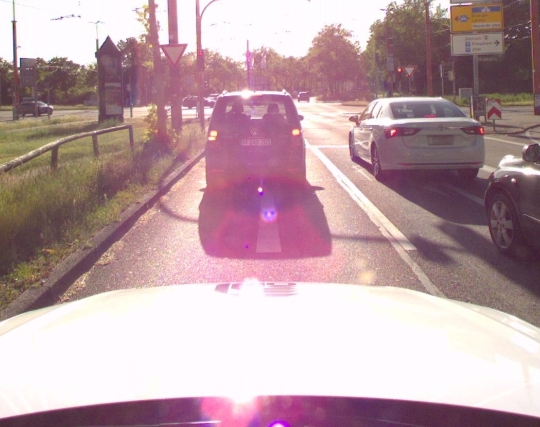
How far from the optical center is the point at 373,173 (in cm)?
977

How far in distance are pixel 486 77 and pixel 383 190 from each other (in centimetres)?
7034

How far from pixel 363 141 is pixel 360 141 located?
0.98ft

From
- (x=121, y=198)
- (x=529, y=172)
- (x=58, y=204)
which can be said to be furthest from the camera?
(x=121, y=198)

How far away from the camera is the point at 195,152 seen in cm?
1223

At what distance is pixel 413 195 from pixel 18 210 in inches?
217

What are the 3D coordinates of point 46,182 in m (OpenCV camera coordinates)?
(-2.84, -0.38, 6.28)

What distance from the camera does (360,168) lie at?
34.5 ft

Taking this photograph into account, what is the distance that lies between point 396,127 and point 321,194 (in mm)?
1776

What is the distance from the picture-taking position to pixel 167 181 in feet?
27.4

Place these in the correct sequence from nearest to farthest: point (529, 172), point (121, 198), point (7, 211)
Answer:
point (529, 172), point (7, 211), point (121, 198)

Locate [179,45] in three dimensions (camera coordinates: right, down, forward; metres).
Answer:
(-2.69, -4.76, 13.87)

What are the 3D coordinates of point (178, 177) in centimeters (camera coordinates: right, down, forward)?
(-170, -66, 924)

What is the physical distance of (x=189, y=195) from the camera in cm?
787

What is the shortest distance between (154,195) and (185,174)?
253 centimetres

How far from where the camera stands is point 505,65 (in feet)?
210

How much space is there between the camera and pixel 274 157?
8.07 m

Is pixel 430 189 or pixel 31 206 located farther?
pixel 430 189

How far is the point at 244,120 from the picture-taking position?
9.63m

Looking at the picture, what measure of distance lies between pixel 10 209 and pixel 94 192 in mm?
1541

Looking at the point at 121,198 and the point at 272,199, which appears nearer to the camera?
the point at 121,198

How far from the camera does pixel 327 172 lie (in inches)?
389

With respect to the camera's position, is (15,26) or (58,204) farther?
(15,26)
